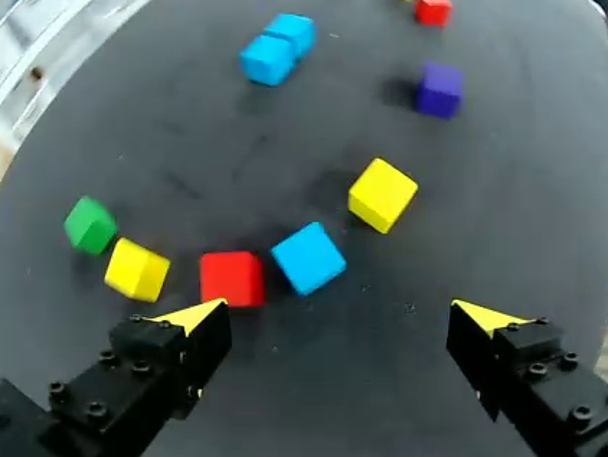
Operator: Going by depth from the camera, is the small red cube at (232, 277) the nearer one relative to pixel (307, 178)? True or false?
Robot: true
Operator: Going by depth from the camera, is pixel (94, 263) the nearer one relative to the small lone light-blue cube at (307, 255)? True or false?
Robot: false
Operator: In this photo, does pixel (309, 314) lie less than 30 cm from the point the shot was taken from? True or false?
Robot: true
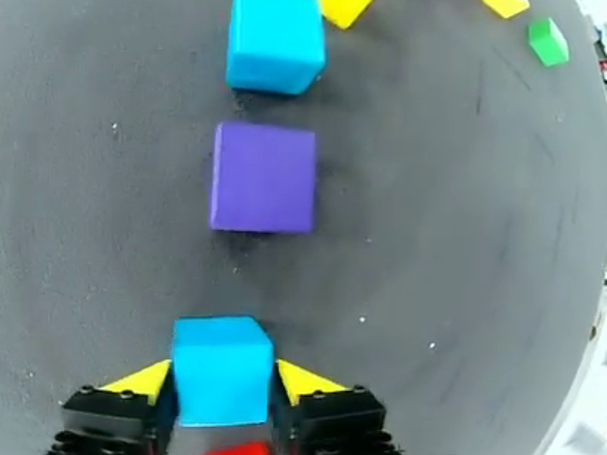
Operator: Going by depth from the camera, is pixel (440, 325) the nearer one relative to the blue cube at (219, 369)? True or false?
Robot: false
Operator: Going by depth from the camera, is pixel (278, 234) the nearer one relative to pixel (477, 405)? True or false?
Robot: true
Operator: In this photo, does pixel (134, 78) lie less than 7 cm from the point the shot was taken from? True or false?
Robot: false
